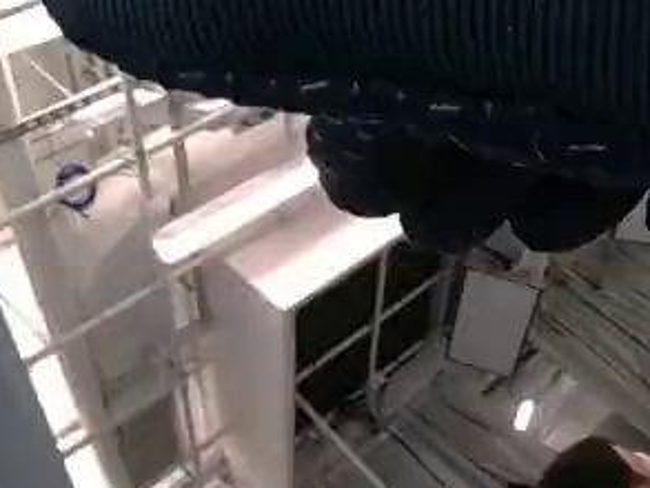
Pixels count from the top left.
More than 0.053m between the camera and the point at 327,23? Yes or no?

Yes

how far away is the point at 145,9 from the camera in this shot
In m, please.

Approx. 0.085m

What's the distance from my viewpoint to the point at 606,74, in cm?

Approx. 6.5cm

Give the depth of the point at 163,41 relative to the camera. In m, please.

Approx. 0.085m

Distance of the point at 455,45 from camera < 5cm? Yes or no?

No

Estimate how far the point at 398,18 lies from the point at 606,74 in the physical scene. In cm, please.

Approx. 1.7cm

